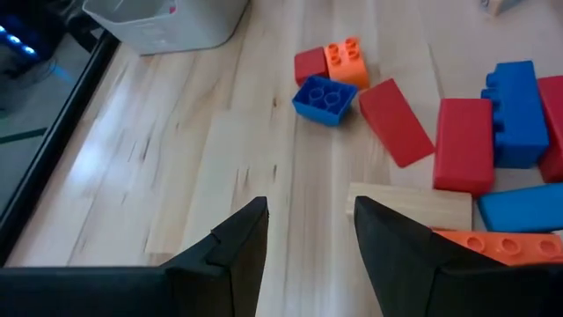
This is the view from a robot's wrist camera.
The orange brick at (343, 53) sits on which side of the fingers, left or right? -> right
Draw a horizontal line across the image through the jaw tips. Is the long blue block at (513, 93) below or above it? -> above
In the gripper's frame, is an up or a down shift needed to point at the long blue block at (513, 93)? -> up
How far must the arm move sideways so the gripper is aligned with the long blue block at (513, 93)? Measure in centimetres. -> right by 13.5 cm
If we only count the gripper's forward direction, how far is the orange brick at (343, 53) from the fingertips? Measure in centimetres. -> 18.2 cm
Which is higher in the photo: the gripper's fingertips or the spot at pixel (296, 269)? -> the gripper's fingertips
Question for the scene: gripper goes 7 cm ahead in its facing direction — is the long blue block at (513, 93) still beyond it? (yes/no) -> yes
